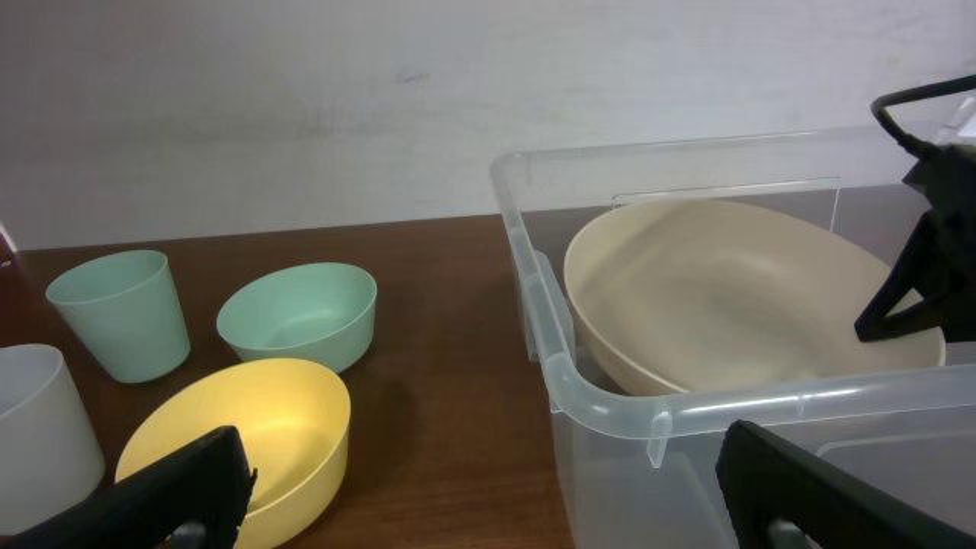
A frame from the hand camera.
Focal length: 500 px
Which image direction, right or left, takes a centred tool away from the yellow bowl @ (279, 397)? right
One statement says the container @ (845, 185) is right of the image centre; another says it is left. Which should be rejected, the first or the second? the second
